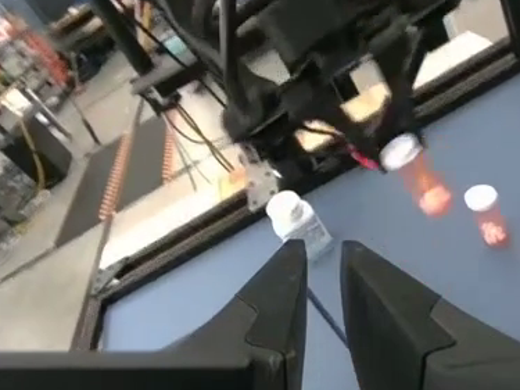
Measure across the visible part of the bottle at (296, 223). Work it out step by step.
Physical span ≈ 8.8 cm
Edge pixels: (271, 198), (323, 250)
Apparent span = √((323 - 271)² + (250 - 198)²) = 74 px
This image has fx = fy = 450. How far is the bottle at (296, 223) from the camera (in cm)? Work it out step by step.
Distance = focal length · physical span / apparent span = 450 · 8.8 / 74 = 53.5 cm
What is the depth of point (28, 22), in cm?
418.5
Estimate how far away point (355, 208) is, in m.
0.567
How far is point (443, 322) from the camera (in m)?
0.065
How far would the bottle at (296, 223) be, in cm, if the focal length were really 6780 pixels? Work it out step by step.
Distance = focal length · physical span / apparent span = 6780 · 8.8 / 74 = 806.3 cm
